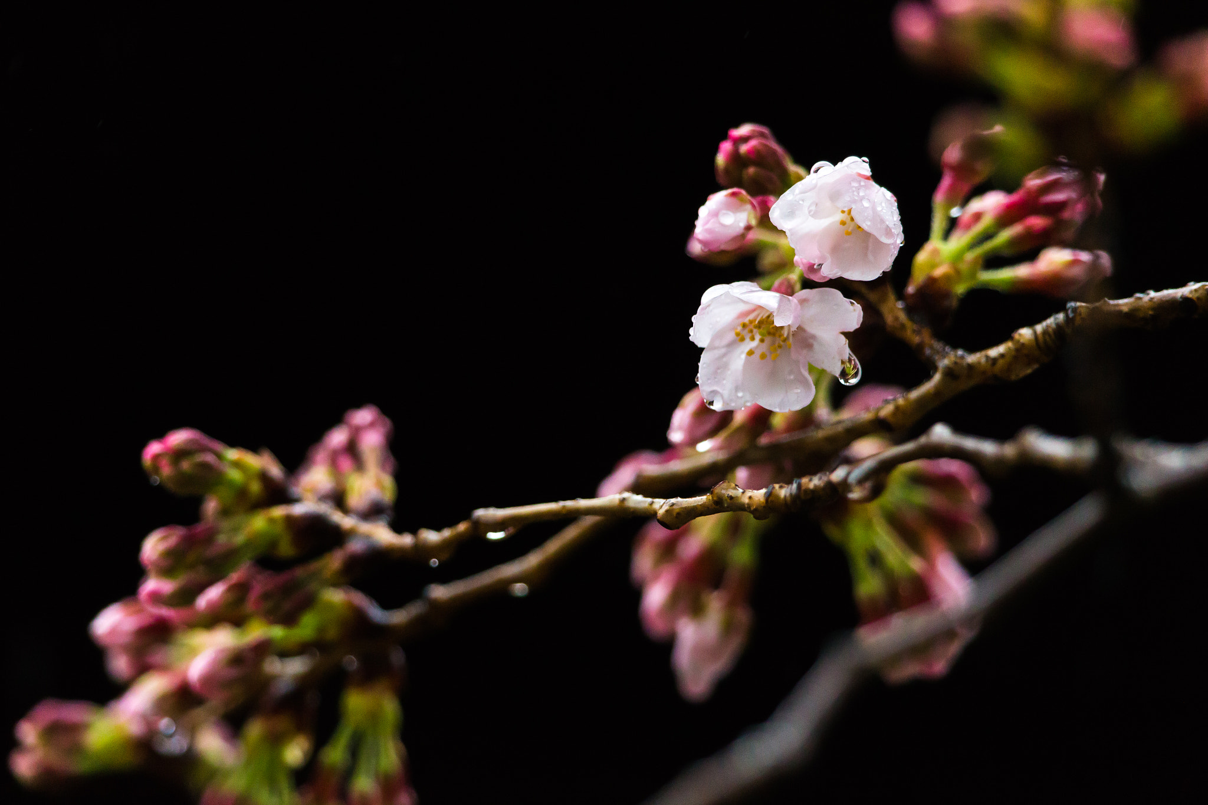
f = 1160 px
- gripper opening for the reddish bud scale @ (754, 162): 1 cm
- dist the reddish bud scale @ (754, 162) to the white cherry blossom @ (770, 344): 3 cm
